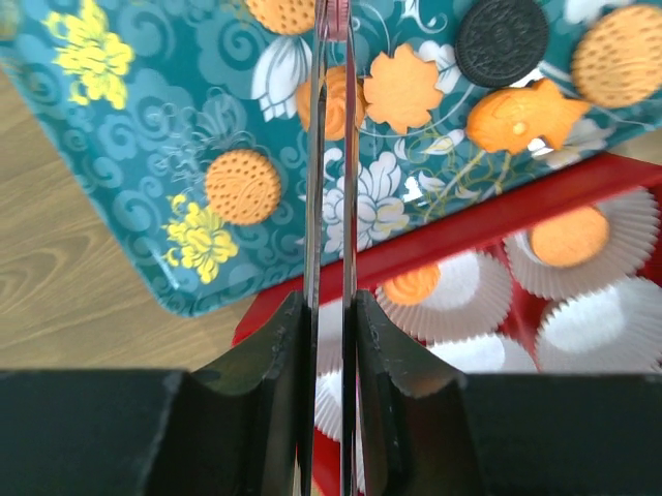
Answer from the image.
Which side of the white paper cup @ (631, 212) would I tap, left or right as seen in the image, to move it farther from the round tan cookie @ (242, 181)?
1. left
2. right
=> 1
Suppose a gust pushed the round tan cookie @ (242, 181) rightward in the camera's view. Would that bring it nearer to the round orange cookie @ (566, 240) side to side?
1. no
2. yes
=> 2
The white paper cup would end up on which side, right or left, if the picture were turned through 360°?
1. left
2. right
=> 2
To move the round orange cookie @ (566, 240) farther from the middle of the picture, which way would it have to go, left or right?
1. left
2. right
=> 2
